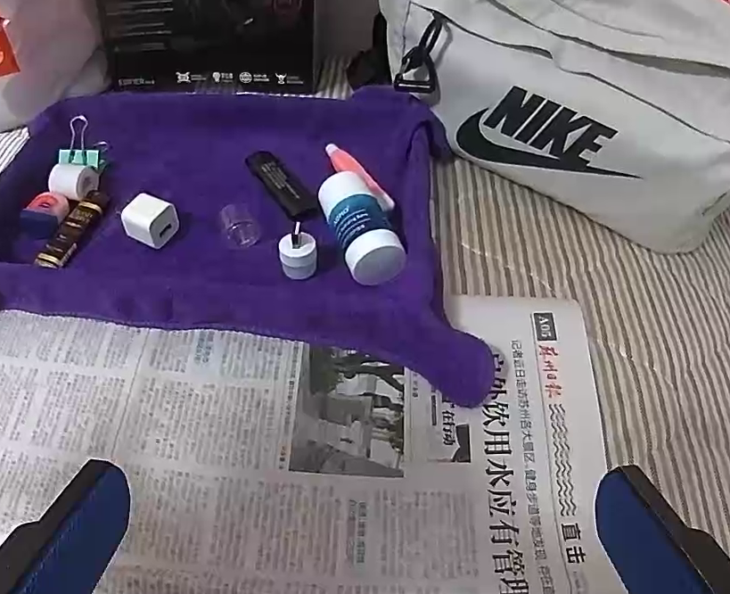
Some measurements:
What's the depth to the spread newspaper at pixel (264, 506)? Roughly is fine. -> 26 cm or so.
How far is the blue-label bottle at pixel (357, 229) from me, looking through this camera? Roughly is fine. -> 33 cm from the camera.
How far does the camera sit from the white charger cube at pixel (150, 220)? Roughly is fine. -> It's 34 cm away.
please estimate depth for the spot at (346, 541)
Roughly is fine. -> Roughly 25 cm from the viewpoint.
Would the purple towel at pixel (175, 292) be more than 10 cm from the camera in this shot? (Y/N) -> Y
